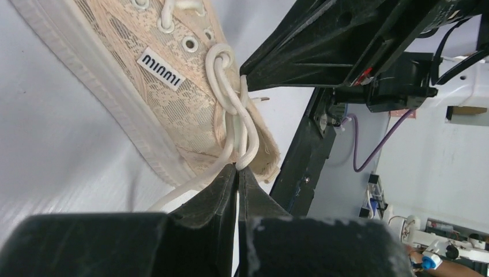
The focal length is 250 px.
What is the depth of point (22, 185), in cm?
14.2
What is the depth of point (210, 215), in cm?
7.7
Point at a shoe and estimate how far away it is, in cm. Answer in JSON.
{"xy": [143, 49], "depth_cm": 13.0}
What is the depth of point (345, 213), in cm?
64.4
